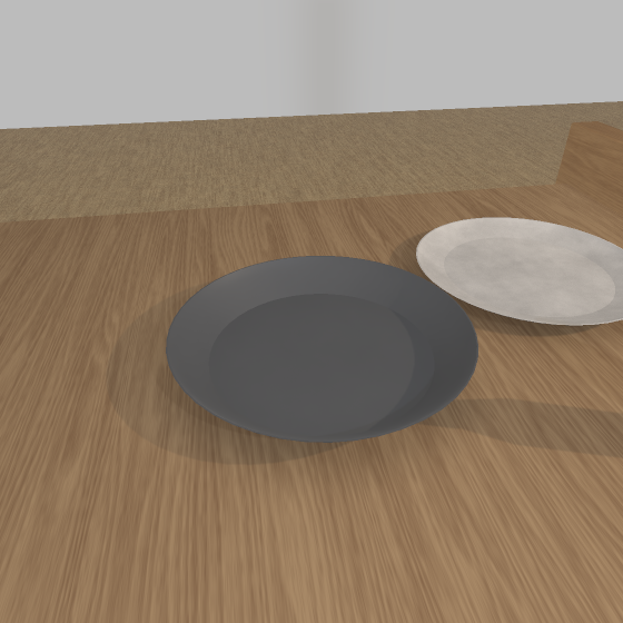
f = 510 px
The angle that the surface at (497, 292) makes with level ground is 0°.
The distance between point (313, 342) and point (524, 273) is 276 millimetres.
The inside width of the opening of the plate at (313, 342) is 267 millimetres.
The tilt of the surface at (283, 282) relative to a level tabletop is 42°.
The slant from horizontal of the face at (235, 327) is 1°.
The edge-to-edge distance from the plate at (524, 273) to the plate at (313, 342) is 23 millimetres.
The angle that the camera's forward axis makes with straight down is 56°.
